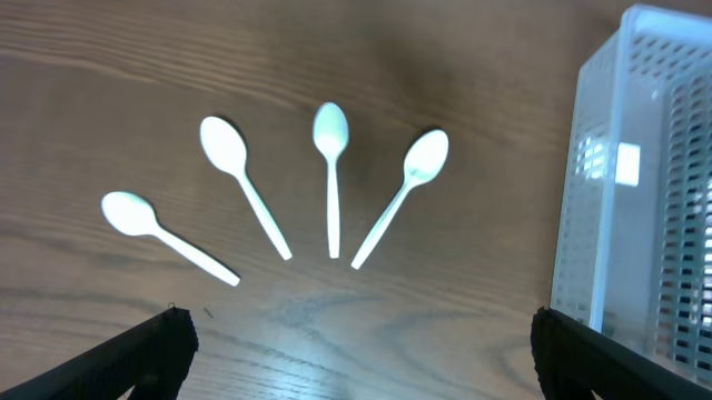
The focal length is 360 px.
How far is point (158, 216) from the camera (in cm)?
37.3
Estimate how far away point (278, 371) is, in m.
0.35
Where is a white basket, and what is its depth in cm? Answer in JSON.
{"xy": [656, 51], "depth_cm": 36.1}
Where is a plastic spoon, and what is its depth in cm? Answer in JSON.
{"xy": [224, 145], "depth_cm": 37.4}
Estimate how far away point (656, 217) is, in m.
0.39
